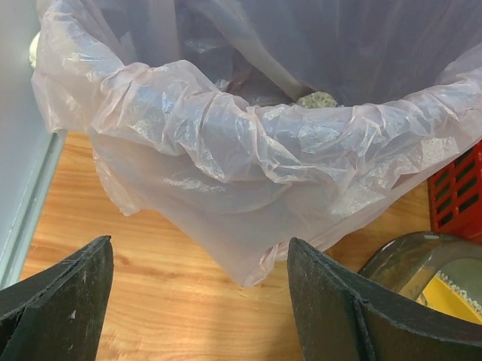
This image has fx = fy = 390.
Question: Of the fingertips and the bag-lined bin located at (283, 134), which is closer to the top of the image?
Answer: The bag-lined bin located at (283, 134).

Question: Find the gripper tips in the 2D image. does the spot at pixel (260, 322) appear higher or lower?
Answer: Lower.

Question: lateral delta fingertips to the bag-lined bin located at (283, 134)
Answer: 29 millimeters right.

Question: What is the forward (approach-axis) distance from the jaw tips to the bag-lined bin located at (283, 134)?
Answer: 23 millimeters.

